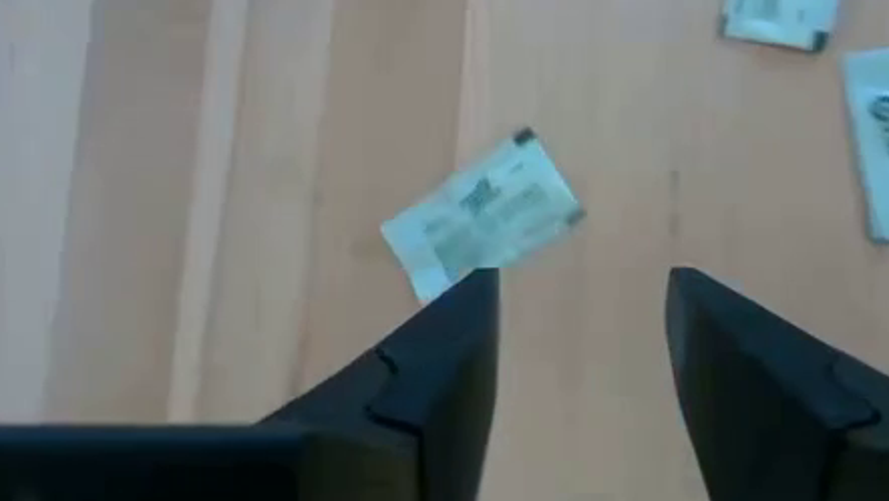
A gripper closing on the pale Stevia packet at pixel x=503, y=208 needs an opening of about 35 mm.
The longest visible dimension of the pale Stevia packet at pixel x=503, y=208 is 61 mm.
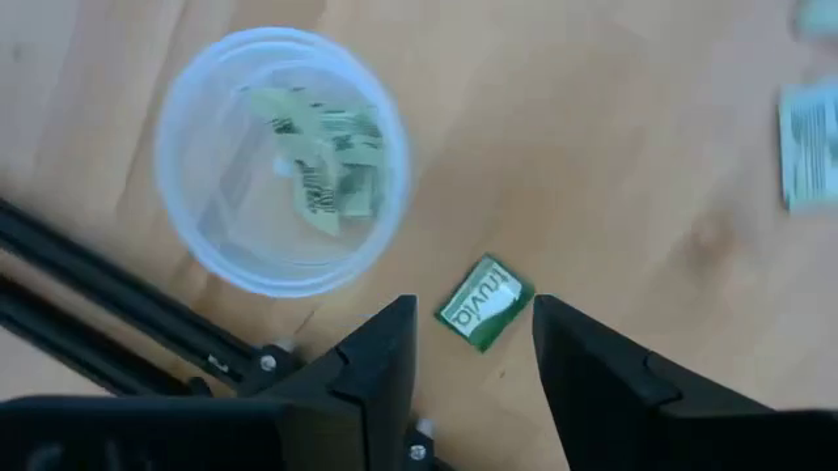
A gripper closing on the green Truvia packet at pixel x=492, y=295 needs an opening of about 49 mm.
